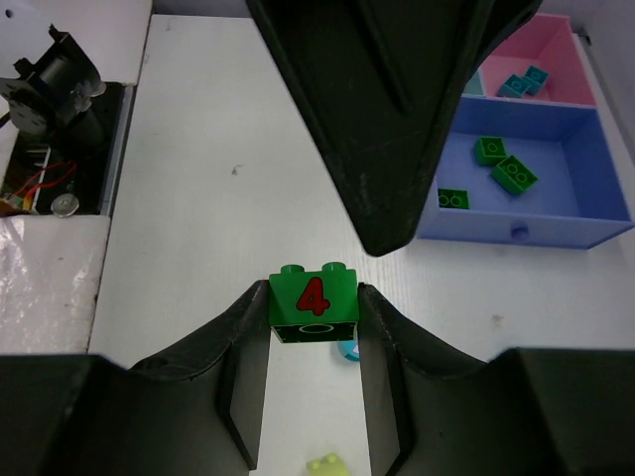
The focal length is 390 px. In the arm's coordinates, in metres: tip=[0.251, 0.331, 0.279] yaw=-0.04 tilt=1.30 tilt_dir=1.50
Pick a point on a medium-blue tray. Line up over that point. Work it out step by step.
Medium-blue tray: pixel (526, 223)
Spot straight below the gripper: (314, 291)
Error right in the picture ≈ 0.252 m
Error up in the picture ≈ 0.149 m
Picture right, in the arm's axes = (cos(yaw), sin(yaw)) = (cos(-0.04), sin(-0.04)) = (0.999, -0.040)
Picture up, in the arm's axes = (-sin(yaw), cos(yaw)) = (0.040, 0.999)
Move = error right × picture right + error up × picture up = 0.252 × (0.999, -0.040) + 0.149 × (0.040, 0.999) = (0.258, 0.139) m
New position = tip + move = (0.251, 0.331) + (0.258, 0.139) = (0.509, 0.470) m
Distance to move = √(0.258² + 0.139²) = 0.293 m
Lined up to begin with (within 0.02 m)? 0.293 ≥ 0.02, so no
